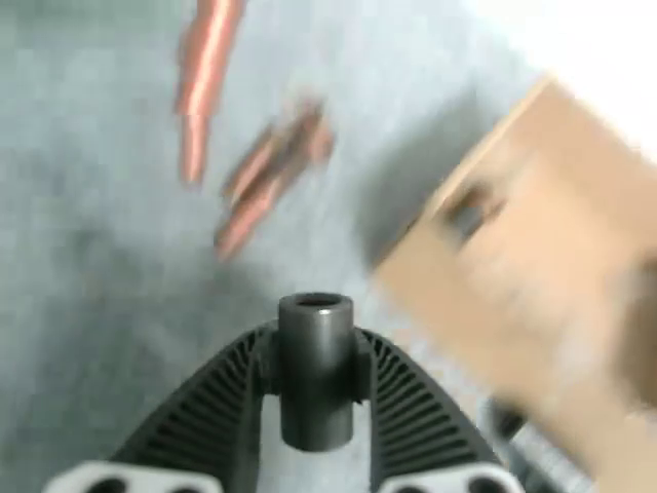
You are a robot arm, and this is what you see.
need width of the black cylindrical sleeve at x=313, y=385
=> 1.8 centimetres
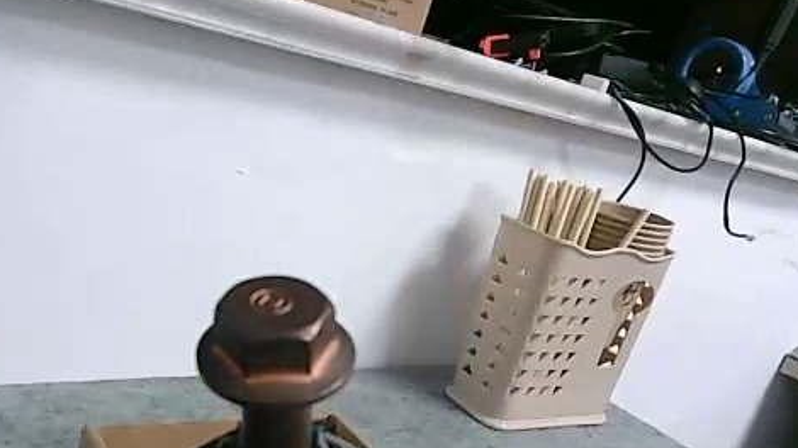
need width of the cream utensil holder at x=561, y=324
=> 14.5 centimetres
